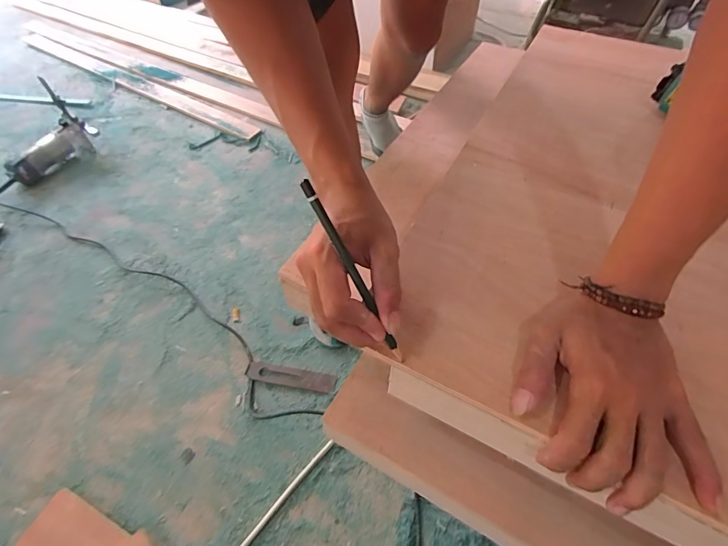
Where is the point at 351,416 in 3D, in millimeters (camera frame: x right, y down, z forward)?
(-14, 160, 454)

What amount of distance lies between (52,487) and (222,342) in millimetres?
371

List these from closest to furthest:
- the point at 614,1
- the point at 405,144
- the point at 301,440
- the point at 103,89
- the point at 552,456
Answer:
the point at 552,456
the point at 405,144
the point at 301,440
the point at 614,1
the point at 103,89

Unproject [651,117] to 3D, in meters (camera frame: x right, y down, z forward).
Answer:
(0.382, -0.206, 0.555)

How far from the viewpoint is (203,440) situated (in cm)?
74.0

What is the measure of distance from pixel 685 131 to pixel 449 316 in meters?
0.20

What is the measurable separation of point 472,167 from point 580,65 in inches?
13.54

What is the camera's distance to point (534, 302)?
36.7 centimetres

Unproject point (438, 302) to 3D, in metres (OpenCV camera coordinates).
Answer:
(0.067, 0.026, 0.367)

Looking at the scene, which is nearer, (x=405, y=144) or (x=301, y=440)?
(x=405, y=144)

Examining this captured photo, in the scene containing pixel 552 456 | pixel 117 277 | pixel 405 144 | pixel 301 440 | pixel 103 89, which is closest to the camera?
pixel 552 456

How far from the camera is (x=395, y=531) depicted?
64.7cm

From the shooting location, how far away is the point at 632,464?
0.881 feet

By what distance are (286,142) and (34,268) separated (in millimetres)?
782

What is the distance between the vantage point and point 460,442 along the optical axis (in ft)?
1.45

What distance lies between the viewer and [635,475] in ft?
0.88

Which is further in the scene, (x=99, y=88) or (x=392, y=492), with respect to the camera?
(x=99, y=88)

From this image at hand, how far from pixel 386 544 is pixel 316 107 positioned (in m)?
0.64

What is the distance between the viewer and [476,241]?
1.370 ft

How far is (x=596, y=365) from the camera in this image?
29.1cm

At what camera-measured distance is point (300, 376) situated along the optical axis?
2.656ft

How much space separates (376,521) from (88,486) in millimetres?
504

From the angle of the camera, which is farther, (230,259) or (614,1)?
(614,1)
